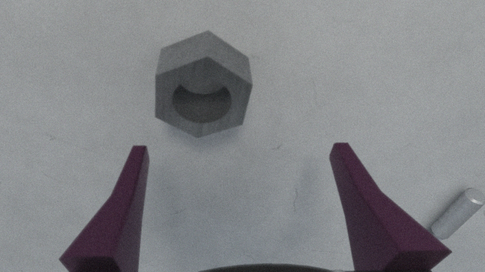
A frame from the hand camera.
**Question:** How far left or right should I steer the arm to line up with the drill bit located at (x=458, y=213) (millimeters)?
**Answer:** right by 126

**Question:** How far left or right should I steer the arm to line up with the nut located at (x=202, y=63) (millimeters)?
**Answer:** left by 13

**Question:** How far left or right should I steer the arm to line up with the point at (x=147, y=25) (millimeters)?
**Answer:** left by 32

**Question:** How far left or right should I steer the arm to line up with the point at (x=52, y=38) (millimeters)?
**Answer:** left by 66

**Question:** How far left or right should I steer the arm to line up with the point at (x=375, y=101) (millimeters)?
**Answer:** right by 58

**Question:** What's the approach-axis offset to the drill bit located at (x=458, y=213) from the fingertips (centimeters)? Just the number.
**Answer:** 1.3

